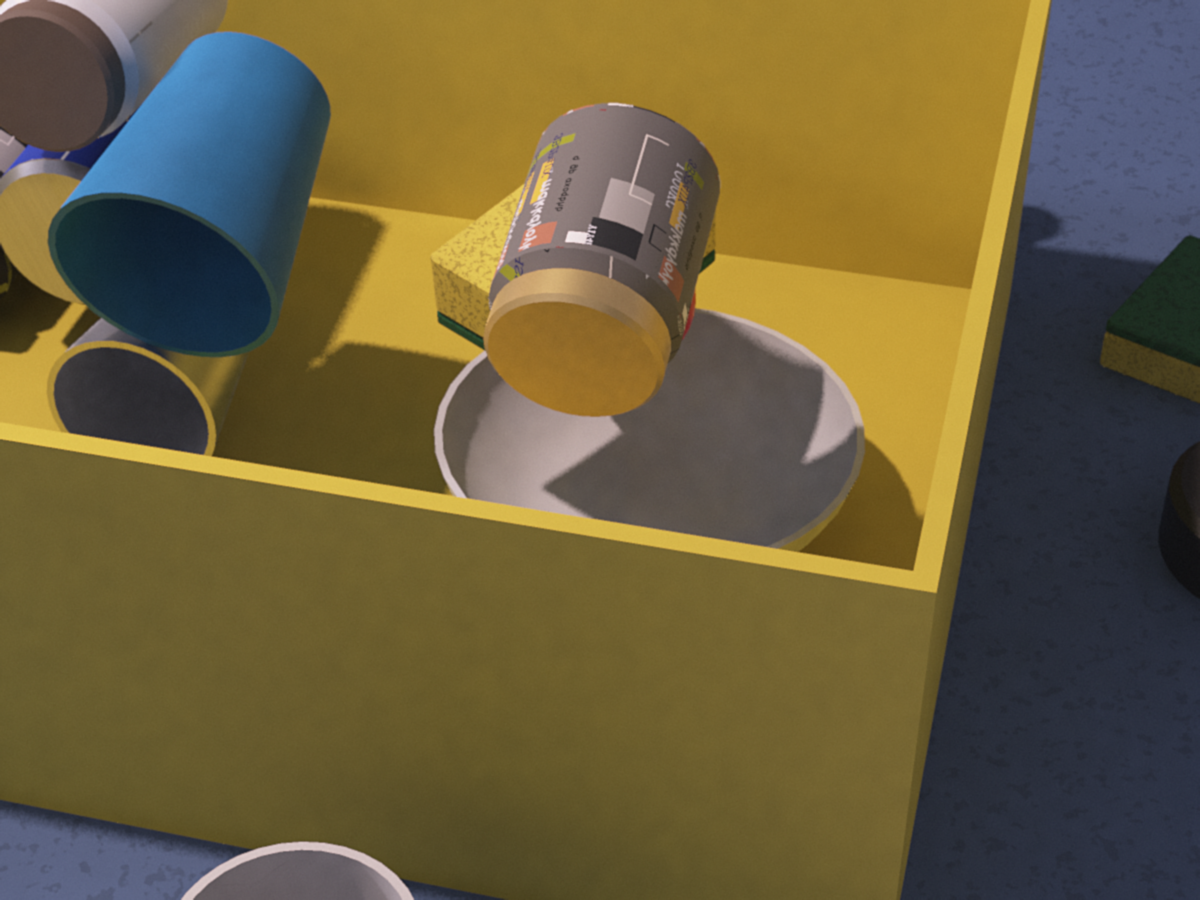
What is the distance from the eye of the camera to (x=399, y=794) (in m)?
0.734

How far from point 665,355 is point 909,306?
0.294m

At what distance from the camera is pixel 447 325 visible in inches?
33.65

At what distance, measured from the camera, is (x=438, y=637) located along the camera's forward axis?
2.241 ft

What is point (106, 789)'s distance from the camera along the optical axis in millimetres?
770

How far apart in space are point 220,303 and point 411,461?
10.7cm

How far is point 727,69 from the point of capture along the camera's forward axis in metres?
0.987

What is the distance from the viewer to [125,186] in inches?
31.74

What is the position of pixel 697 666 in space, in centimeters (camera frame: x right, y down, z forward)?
(2.9, 6.4, 66.4)

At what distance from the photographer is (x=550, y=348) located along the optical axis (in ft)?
2.470

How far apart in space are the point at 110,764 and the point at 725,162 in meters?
0.415

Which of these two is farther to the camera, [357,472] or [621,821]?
[357,472]

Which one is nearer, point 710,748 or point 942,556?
point 942,556

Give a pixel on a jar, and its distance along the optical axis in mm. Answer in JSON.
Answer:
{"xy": [601, 260], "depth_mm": 740}

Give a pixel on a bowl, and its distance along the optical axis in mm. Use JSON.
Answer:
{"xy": [679, 455], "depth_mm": 927}

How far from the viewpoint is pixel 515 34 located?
100.2 cm

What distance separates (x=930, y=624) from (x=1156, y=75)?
0.641 metres

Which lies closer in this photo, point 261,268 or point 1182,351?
point 261,268

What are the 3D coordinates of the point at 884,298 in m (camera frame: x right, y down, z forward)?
(0.130, -0.069, 1.022)
